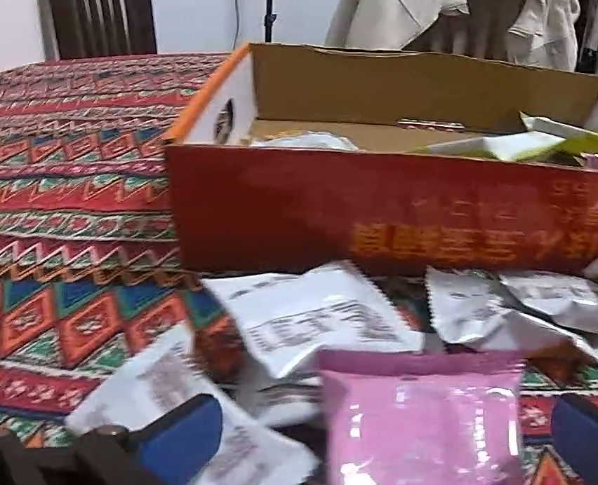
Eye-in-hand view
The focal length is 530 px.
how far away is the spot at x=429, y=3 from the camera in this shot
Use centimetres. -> around 109 centimetres
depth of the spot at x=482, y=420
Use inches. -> around 6 inches
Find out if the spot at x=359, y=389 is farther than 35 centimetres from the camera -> no
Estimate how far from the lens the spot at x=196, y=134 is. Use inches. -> around 11 inches
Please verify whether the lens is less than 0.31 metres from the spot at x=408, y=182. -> yes
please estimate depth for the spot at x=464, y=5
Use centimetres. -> around 109 centimetres
